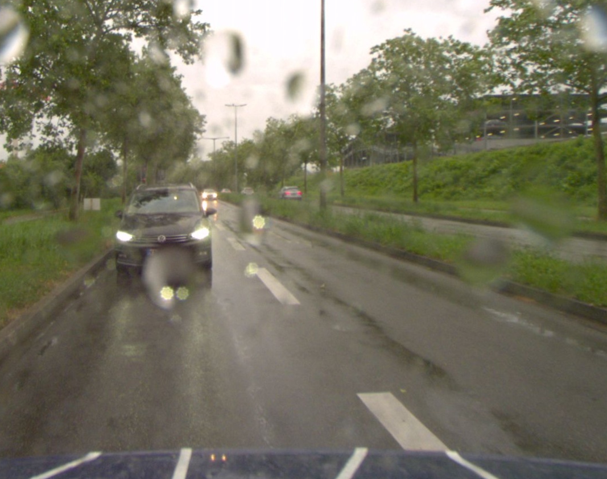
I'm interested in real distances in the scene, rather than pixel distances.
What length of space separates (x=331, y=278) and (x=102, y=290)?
4032mm

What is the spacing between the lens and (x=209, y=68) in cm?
1734

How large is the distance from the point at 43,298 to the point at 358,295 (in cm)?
464

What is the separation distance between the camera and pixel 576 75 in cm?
2210

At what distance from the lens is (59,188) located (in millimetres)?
32637

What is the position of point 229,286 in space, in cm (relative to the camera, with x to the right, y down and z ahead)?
(-134, 80, 889)

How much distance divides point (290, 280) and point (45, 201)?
28.6 meters

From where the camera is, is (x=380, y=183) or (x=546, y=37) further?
(x=380, y=183)

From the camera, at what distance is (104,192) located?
182 ft

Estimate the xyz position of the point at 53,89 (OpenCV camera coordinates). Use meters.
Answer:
(-7.51, -4.45, 14.00)

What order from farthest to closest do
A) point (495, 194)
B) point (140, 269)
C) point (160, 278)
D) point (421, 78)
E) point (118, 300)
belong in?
point (495, 194) > point (421, 78) > point (160, 278) > point (140, 269) > point (118, 300)

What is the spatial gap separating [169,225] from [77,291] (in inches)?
75.9

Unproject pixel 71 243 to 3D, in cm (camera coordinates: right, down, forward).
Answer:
(-512, 13, 1061)

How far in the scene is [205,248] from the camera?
9.21m

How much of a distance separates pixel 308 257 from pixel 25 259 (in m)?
6.19

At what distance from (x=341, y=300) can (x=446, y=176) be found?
186ft

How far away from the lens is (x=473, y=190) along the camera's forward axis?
51.5 m

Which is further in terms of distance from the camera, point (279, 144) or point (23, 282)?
point (279, 144)

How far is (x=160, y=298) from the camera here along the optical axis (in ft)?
25.4

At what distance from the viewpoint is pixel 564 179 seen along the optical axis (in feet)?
144

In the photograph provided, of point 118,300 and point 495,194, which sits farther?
point 495,194

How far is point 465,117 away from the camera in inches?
1255

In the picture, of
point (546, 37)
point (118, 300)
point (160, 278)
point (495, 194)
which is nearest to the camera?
point (118, 300)
